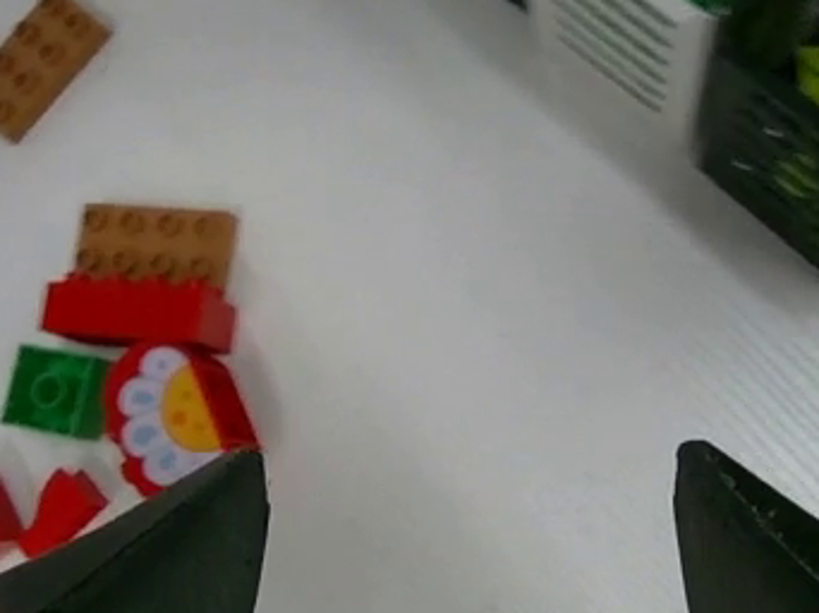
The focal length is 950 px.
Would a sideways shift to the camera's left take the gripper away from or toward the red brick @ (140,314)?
toward
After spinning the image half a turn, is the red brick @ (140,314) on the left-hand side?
no
